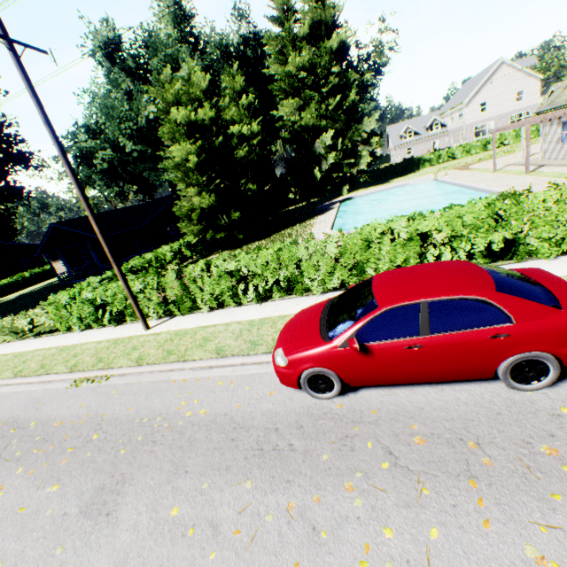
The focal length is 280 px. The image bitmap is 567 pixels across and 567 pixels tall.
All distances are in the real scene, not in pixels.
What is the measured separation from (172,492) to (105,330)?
9.51m

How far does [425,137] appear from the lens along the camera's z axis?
57.7m

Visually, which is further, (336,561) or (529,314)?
(529,314)

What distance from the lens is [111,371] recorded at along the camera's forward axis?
8.03 meters

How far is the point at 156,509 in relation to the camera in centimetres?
395

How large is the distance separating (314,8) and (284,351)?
44.3 m

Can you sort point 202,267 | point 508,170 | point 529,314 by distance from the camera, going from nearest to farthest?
point 529,314 < point 202,267 < point 508,170

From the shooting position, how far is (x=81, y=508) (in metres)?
4.29

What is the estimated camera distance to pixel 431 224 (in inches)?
305

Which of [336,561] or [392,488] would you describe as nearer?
[336,561]

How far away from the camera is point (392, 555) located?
2.84 metres

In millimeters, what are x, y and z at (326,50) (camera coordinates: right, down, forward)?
(4916, -26609, 32438)

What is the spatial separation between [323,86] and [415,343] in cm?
4122

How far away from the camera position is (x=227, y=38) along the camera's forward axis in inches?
1969

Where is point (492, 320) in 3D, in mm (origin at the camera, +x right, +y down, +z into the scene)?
(2892, 510, 3930)

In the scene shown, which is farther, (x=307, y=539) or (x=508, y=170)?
(x=508, y=170)

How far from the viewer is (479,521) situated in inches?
114

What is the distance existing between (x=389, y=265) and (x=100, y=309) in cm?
1252

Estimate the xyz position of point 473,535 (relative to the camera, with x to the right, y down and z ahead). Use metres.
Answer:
(1.89, 2.50, 2.81)

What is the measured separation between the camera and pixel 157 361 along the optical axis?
7.88 m

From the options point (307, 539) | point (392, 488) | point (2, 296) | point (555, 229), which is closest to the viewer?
point (307, 539)

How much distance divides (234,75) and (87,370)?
32.9 m

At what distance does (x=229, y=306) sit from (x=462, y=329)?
7746mm
